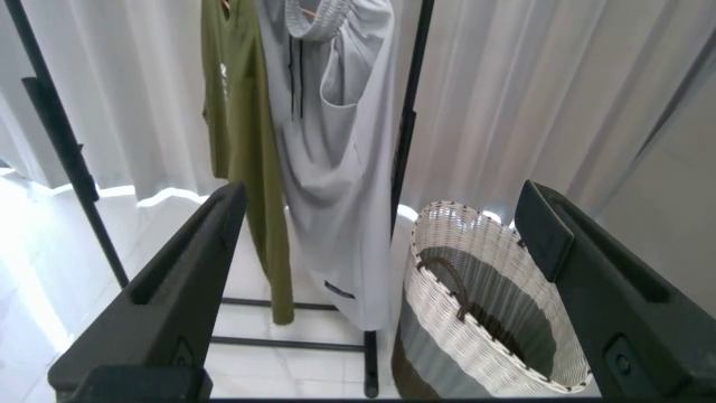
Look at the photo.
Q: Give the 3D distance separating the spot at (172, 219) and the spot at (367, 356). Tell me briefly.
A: Around 1.0 metres, point to point.
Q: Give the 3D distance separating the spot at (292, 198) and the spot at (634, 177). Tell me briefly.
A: Around 1.3 metres, point to point.
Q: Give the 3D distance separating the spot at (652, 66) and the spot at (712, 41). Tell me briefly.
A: Around 0.2 metres, point to point.
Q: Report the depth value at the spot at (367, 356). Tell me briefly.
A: Its depth is about 1.1 metres.
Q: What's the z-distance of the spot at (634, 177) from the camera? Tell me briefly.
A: 1.3 metres from the camera.
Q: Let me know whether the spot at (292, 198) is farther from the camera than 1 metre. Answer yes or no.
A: no
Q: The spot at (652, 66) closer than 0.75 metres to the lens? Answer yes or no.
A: no
